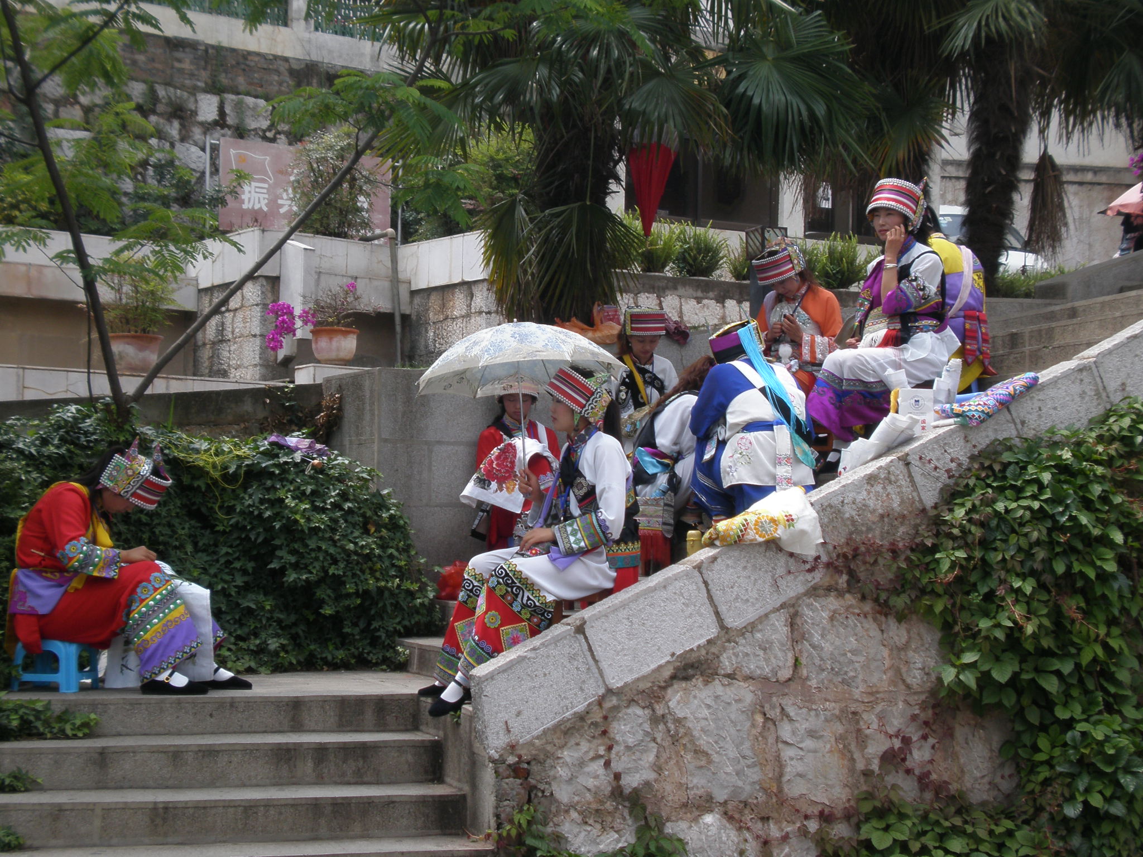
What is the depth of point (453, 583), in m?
7.88
